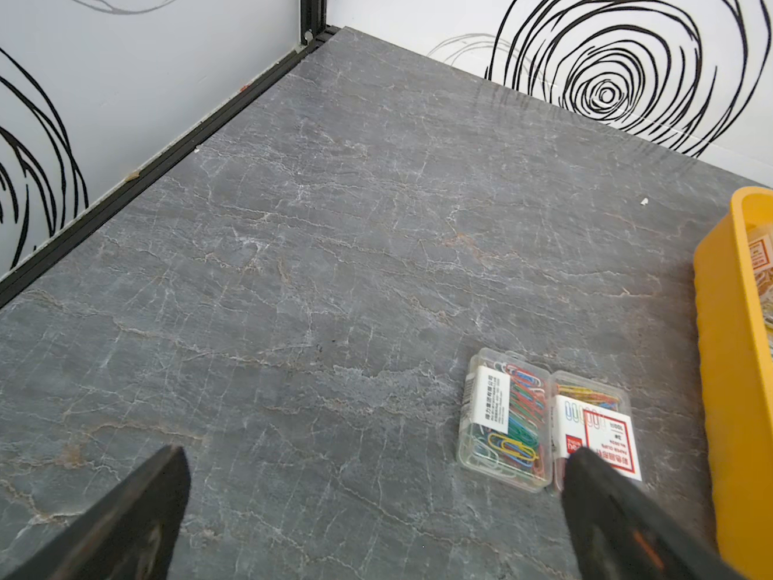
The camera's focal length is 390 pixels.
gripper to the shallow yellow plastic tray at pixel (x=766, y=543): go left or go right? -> right
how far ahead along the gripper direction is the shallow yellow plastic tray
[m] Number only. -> 0.045
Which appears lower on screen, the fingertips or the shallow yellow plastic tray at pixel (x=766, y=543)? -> the shallow yellow plastic tray at pixel (x=766, y=543)
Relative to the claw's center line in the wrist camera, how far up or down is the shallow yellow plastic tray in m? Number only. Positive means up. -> -0.123
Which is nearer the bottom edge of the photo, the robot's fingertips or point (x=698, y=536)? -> point (x=698, y=536)
